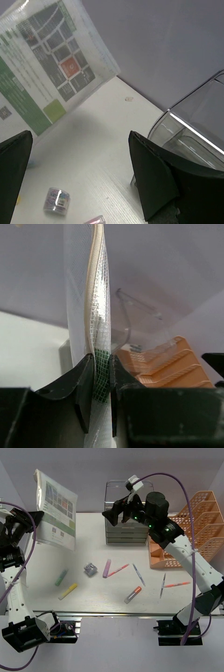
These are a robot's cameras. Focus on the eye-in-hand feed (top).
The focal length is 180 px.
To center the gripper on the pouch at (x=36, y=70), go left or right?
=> Going by the photo, left.
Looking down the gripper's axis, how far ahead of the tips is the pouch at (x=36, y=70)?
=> Estimated 20.1 cm.
